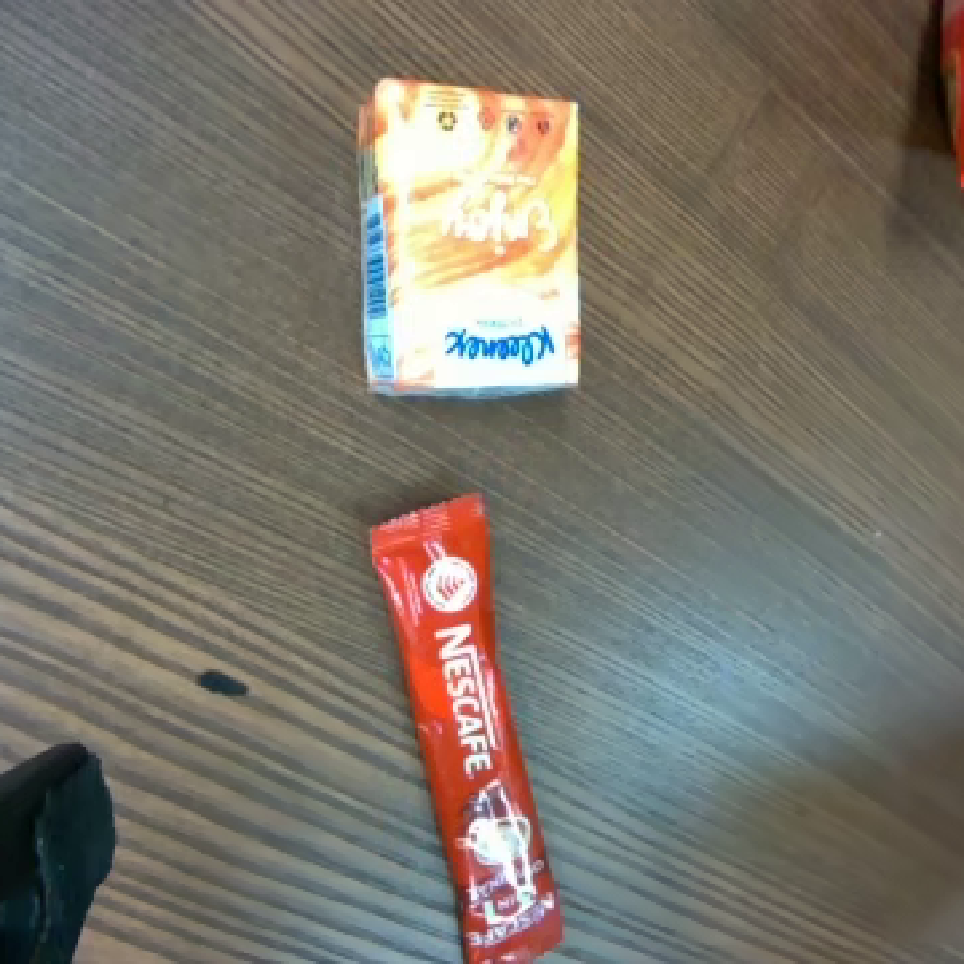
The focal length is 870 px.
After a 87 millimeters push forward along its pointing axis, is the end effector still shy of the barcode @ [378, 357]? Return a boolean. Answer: True
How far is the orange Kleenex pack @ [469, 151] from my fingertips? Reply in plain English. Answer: Roughly 165 millimeters.
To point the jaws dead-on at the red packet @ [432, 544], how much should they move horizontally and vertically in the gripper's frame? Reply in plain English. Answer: Move the gripper 30 millimeters left and 48 millimeters down.
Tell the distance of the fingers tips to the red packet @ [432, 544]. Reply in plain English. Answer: 148 millimeters.
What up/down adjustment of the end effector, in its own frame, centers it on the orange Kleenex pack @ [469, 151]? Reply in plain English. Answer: Move 52 millimeters up.
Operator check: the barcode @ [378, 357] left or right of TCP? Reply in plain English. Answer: Should be left.
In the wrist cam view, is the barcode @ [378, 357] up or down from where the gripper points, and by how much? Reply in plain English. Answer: That's 4 millimeters up, gripper frame.
